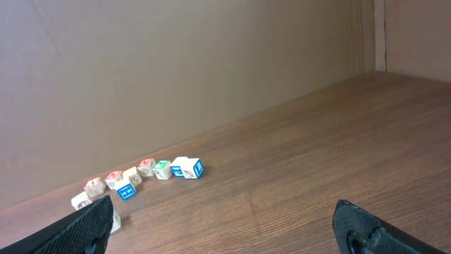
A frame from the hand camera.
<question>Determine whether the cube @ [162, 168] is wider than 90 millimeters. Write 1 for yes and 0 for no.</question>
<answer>0</answer>
